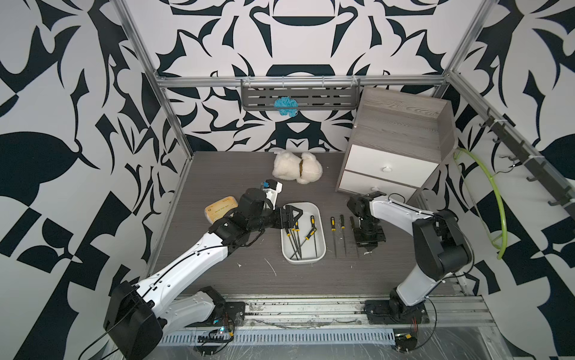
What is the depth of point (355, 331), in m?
0.73
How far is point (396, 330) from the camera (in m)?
0.73
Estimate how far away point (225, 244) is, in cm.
52.1
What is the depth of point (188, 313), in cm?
54.1
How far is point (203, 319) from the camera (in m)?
0.62
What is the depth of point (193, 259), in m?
0.48
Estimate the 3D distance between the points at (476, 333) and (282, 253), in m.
0.67
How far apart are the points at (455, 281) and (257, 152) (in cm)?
103.1
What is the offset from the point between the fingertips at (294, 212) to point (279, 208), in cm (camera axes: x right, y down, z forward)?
-4.6, -3.0, -9.9
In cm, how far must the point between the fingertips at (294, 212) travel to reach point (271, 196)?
11.5
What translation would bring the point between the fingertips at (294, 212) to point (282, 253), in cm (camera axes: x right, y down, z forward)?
-4.4, 15.7, 6.6
